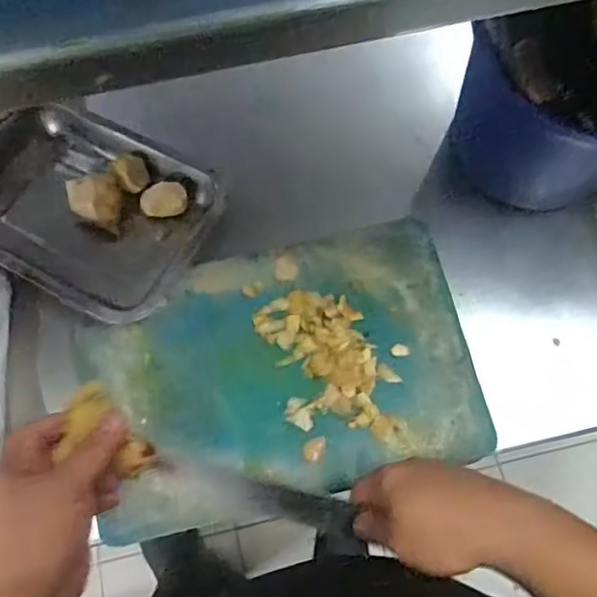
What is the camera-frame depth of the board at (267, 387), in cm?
54.6
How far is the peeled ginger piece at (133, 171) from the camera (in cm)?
60.2
